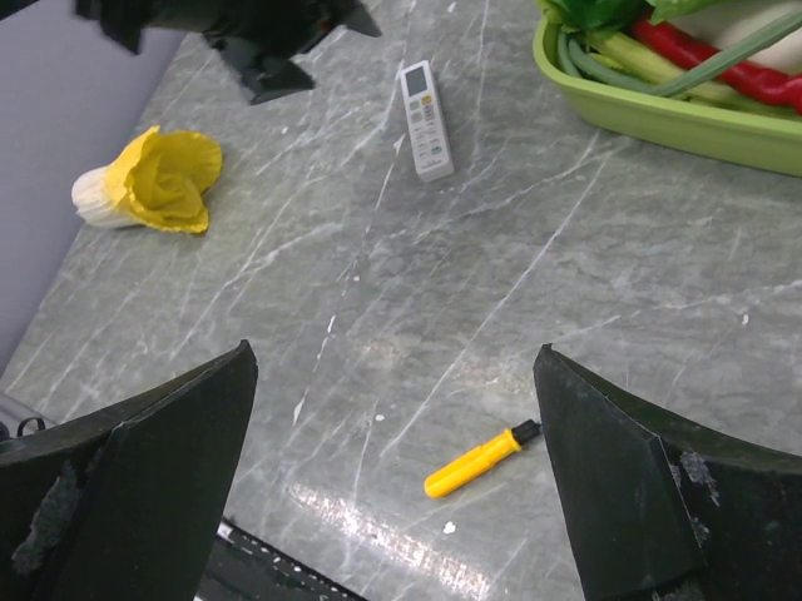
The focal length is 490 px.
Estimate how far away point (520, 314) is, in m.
0.414
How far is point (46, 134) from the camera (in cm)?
71.2
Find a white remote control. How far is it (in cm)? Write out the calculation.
Pixel: (421, 103)
Opposite edges: (409, 125), (443, 117)
Apparent size = sqrt((443 - 409)**2 + (125 - 117)**2) = 35 px
True size ~ 3.7 cm
Depth = focal length * true size / apparent size = 490 * 3.7 / 35 = 51.8 cm
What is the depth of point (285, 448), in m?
0.457
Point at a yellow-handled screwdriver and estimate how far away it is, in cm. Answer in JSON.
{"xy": [510, 441], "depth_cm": 36.5}
